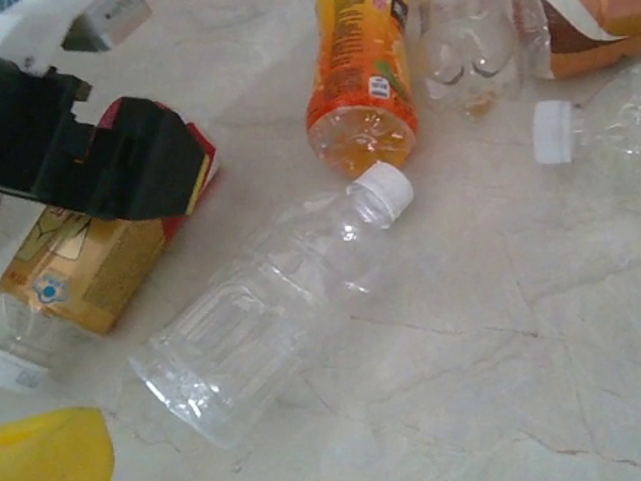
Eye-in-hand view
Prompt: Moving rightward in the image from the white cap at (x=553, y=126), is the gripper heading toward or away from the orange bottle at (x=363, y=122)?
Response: away from

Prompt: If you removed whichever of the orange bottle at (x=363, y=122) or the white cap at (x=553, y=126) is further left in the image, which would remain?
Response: the white cap

